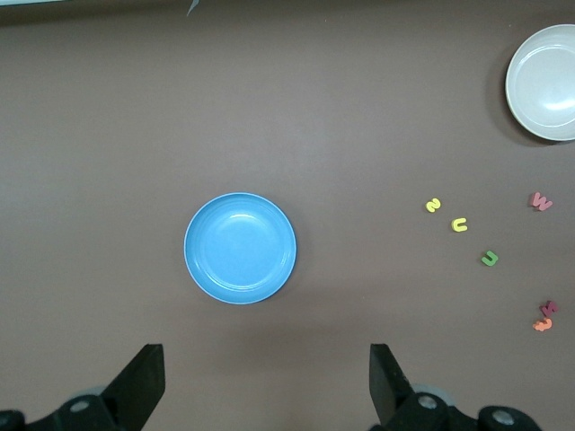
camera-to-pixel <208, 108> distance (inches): 24.6
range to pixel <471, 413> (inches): 25.4
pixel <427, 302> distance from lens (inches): 25.1
